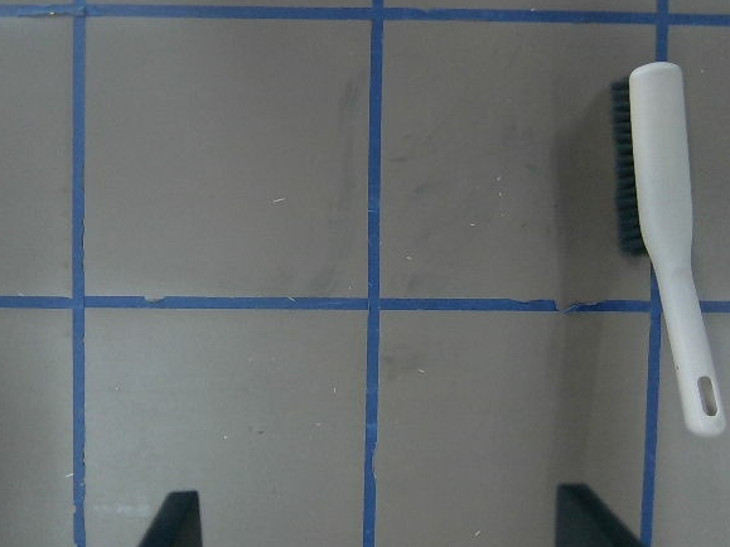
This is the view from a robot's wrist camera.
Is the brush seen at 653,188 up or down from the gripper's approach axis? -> Up
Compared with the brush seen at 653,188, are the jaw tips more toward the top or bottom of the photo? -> Bottom
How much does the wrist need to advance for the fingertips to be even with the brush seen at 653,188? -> About 28.6 centimetres
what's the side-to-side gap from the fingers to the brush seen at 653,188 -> Right 22.4 centimetres
